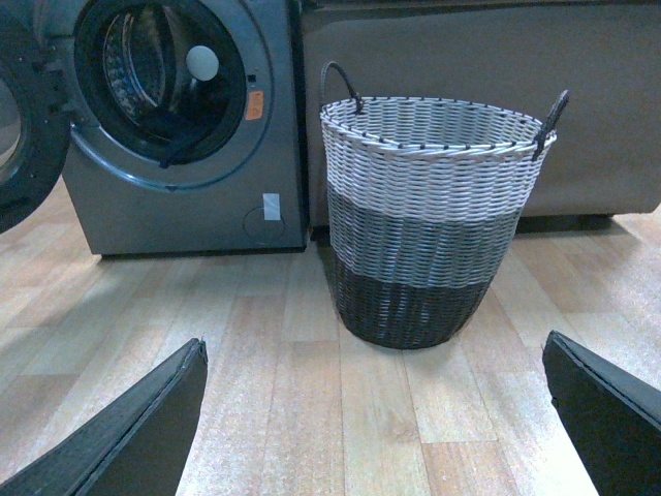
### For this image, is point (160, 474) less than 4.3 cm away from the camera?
Nope.

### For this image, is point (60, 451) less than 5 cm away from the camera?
Nope.

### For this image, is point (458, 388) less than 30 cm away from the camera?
Nope.

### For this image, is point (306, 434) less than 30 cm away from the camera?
Nope.

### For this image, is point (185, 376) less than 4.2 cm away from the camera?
Nope.

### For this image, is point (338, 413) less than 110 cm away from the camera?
Yep.

